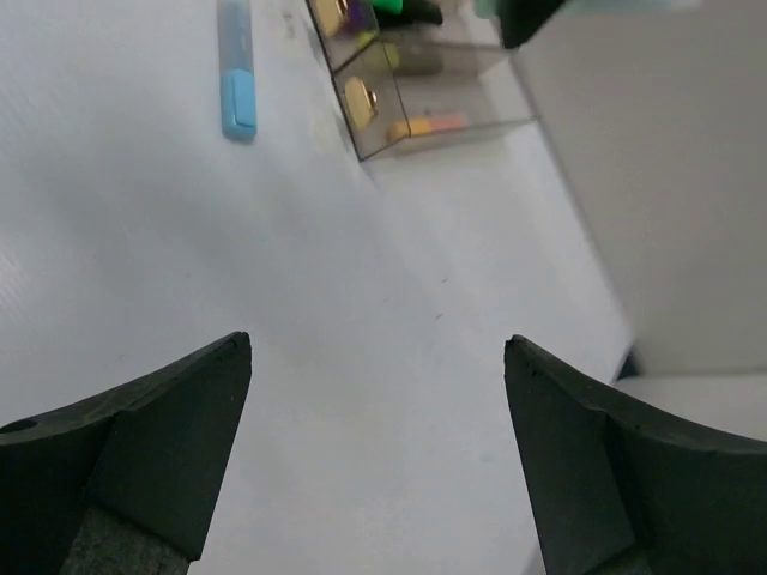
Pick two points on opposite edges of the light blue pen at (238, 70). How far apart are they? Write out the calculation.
Actual size ≈ 2.4 cm
Edges: (220, 71), (253, 70)
Apparent size = √((253 - 220)² + (71 - 70)²) = 33 px
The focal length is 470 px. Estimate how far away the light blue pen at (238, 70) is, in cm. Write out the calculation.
Depth = focal length · actual size / apparent size = 470 · 2.4 / 33 = 34.2 cm
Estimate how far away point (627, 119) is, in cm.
55.7
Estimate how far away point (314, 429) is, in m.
0.342
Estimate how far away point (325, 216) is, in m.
0.378
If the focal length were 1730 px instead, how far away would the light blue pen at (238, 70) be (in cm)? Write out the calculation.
Depth = focal length · actual size / apparent size = 1730 · 2.4 / 33 = 125.8 cm
